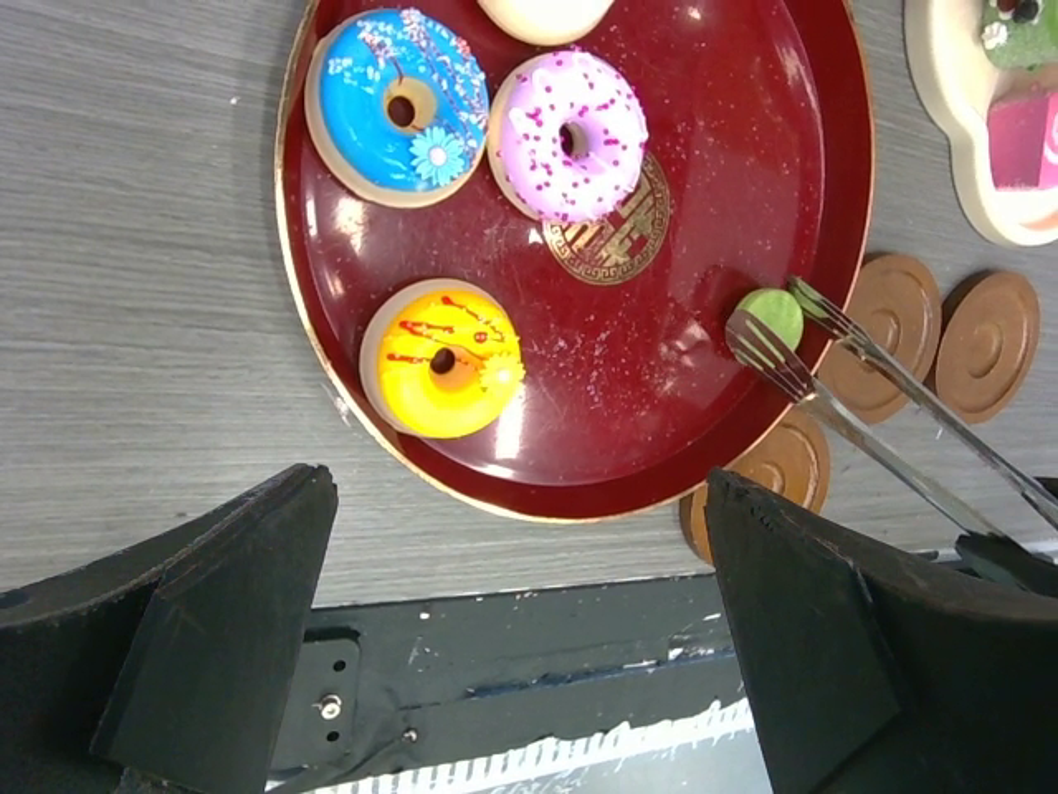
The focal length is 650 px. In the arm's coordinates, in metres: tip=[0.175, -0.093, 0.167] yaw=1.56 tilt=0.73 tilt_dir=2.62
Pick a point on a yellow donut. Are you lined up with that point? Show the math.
Yellow donut: pixel (442, 371)
Where the gripper would land, going straight down: (392, 374)
Error right in the image ~ 0.028 m
Error up in the image ~ -0.006 m
Image right, in the arm's axes = (cos(yaw), sin(yaw)) = (cos(1.56), sin(1.56)) = (0.011, 1.000)
Image up, in the arm's axes = (-sin(yaw), cos(yaw)) = (-1.000, 0.011)
Move = error right * image right + error up * image up = 0.028 * (0.011, 1.000) + (-0.006) * (-1.000, 0.011) = (0.006, 0.028) m
Target = tip + move = (0.175, -0.093) + (0.006, 0.028) = (0.181, -0.065) m
Length of the move = sqrt(0.006**2 + 0.028**2) = 0.029 m
Lined up (within 0.02 m)? 0.029 >= 0.02, so no
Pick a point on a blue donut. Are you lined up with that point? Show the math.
Blue donut: pixel (387, 53)
Where the gripper would land, going straight down: (392, 374)
Error right in the image ~ 0.002 m
Error up in the image ~ 0.116 m
Image right, in the arm's axes = (cos(yaw), sin(yaw)) = (cos(1.56), sin(1.56)) = (0.011, 1.000)
Image up, in the arm's axes = (-sin(yaw), cos(yaw)) = (-1.000, 0.011)
Move = error right * image right + error up * image up = 0.002 * (0.011, 1.000) + 0.116 * (-1.000, 0.011) = (-0.116, 0.003) m
Target = tip + move = (0.175, -0.093) + (-0.116, 0.003) = (0.059, -0.090) m
Length of the move = sqrt((-0.116)**2 + 0.003**2) = 0.116 m
Lined up (within 0.02 m)? 0.116 >= 0.02, so no
